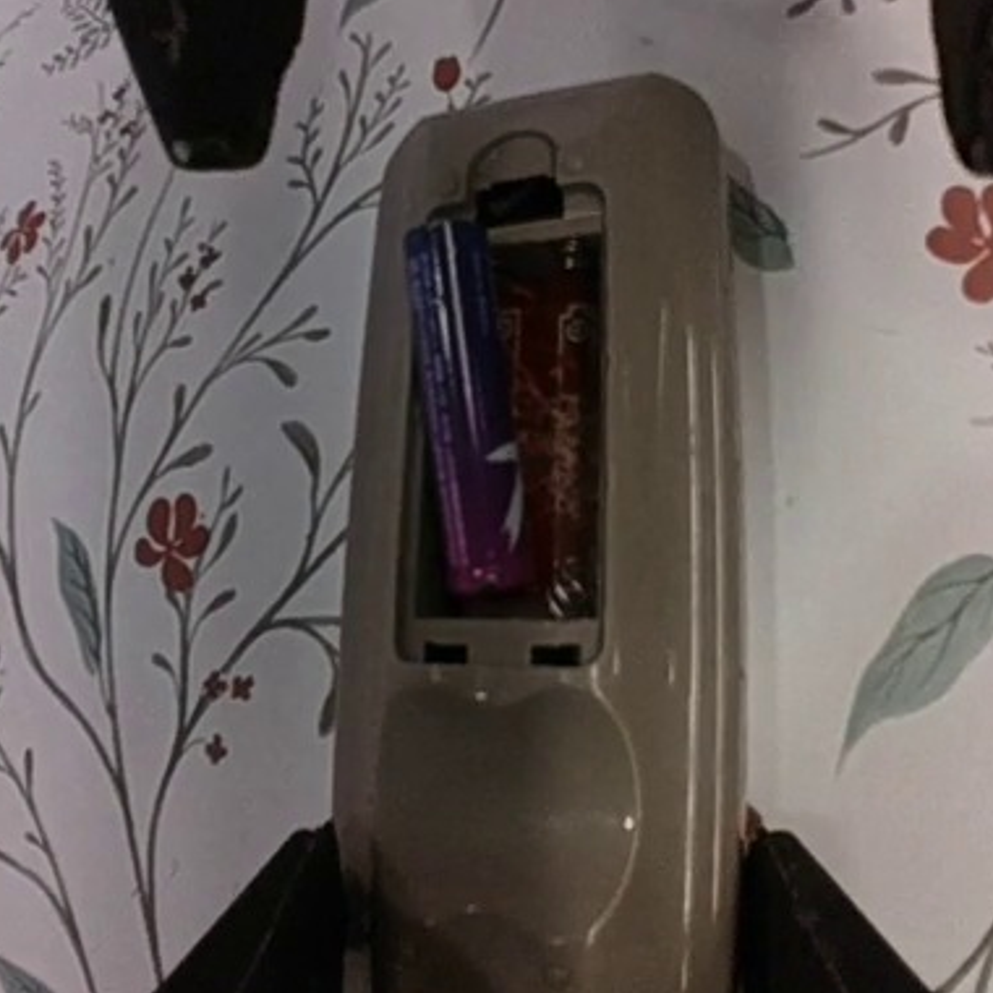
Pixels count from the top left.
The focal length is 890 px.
The lateral offset of the dark purple battery located at (453,301) from the gripper fingertips is 1.1cm to the left.
Along the gripper's pointing direction, the dark purple battery located at (453,301) lies ahead of the fingertips by 3.5cm.
To be aimed dead at the dark purple battery located at (453,301), I should move in my camera view up.
